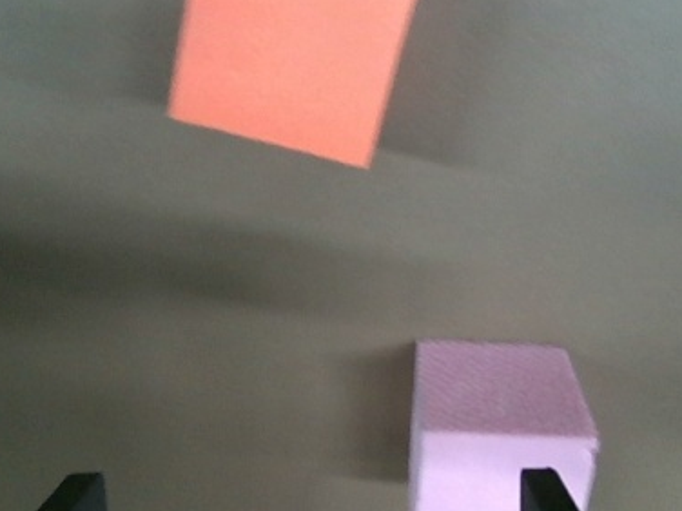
Whether the purple block at 476,493 is to the gripper's right.
A) Yes B) No
=> A
To get the tool pointing straight at the orange block at 294,29, which way do I go and by how much?
A) left by 7 mm / up by 109 mm B) left by 7 mm / down by 109 mm
=> A
From the fingertips, how far forward (along the gripper axis) is the purple block at 476,493?
A) 73 mm B) 51 mm
=> A
How far away from the viewer does the orange block at 294,29 sit?
A) 123 mm B) 457 mm C) 191 mm D) 295 mm
=> C
Which vertical way does the arm shift, in its camera's picture, to aim straight at the purple block at 476,493?
A) down B) up
=> A
